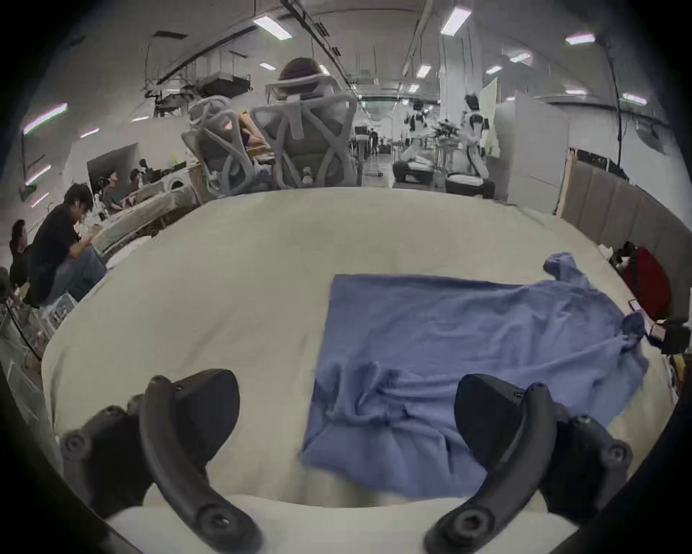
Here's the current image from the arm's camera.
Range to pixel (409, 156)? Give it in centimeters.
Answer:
306.1
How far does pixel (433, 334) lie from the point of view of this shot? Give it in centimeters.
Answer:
22.1
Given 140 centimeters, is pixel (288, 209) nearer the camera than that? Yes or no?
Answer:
yes
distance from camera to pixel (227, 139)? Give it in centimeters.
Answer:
94.3
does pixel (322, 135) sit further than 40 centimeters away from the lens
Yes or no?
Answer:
yes
